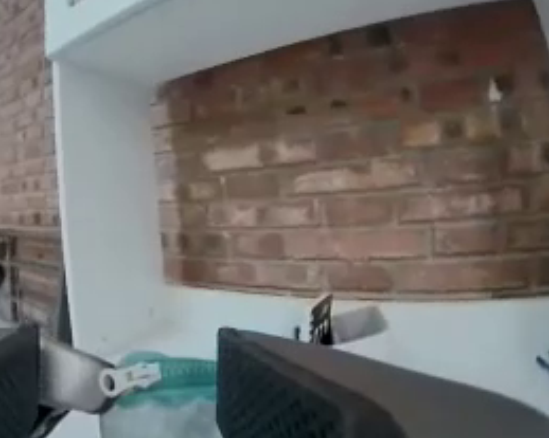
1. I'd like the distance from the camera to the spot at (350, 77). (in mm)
It's about 574 mm away.
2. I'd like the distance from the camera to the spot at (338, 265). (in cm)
It's about 62.4 cm away.
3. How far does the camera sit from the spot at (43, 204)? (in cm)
The depth is 83.1 cm.
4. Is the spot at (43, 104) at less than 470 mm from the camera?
no
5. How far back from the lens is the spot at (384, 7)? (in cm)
43.5 cm or so.
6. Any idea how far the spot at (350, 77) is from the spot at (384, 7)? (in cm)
It comes to 15.0 cm.
